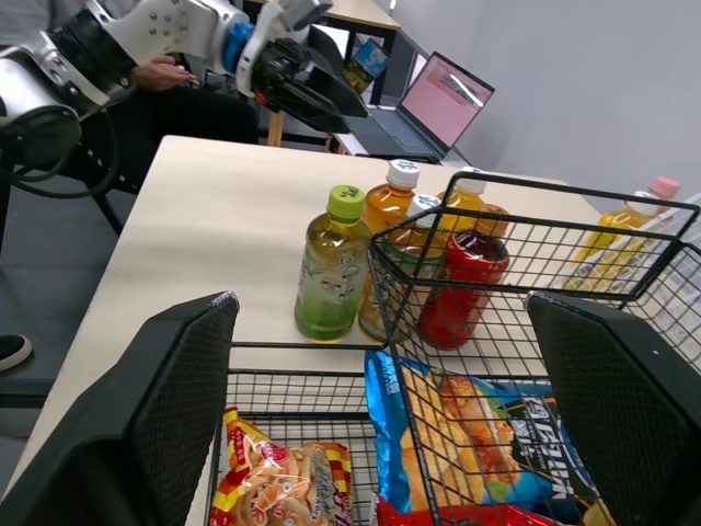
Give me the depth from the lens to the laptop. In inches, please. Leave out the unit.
47.1

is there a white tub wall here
no

